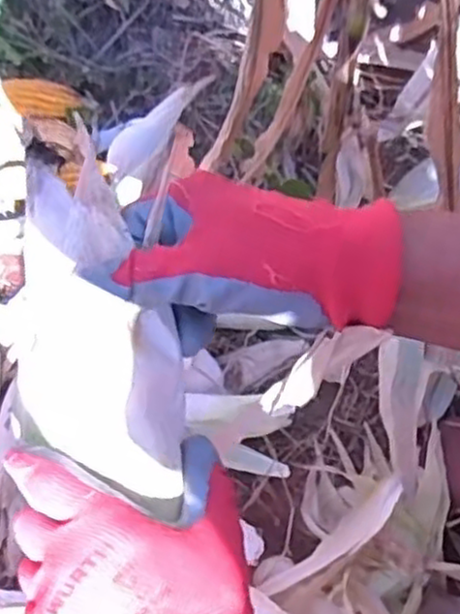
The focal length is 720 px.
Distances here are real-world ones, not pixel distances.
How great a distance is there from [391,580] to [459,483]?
0.428 feet

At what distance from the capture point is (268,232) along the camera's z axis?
31.2cm

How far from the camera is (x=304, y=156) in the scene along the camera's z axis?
0.931 meters

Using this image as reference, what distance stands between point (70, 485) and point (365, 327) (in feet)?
0.496

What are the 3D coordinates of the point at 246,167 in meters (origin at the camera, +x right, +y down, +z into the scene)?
(0.017, -0.136, 0.736)

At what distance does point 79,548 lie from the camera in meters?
0.275

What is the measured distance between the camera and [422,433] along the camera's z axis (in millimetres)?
744

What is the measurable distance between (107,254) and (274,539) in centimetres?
44.8

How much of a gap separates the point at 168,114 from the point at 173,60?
0.156m

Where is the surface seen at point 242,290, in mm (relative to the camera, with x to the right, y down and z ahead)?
(6, -6, 315)

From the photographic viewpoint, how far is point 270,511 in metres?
0.711

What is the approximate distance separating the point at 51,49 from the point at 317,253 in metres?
0.793

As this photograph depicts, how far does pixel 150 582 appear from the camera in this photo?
270 millimetres

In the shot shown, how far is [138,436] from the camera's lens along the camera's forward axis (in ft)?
1.034

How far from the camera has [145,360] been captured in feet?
1.079

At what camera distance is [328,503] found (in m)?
0.698

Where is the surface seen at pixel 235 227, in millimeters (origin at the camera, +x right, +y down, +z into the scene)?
(3, -33, 318)
